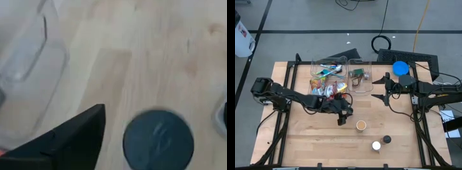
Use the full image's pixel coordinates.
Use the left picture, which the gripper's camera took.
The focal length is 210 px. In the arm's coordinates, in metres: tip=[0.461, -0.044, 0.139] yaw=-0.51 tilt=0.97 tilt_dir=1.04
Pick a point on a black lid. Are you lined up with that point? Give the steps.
Black lid: pixel (158, 143)
Spot straight below the gripper: (159, 129)
Gap right in the picture ≈ 0.000 m
Gap up in the picture ≈ -0.009 m
Picture right, in the arm's axes = (cos(yaw), sin(yaw)) = (cos(-0.51), sin(-0.51)) = (0.873, -0.488)
Picture up, in the arm's axes = (-sin(yaw), cos(yaw)) = (0.488, 0.873)
Move = gap right × picture right + gap up × picture up = 0.000 × (0.873, -0.488) + (-0.009) × (0.488, 0.873) = (-0.004, -0.008) m
Goal = tip + move = (0.461, -0.044) + (-0.004, -0.008) = (0.457, -0.052) m
Length of the move = √((-0.004)² + (-0.008)²) = 0.009 m
Lined up (within 0.02 m)? 0.009 < 0.02, so yes
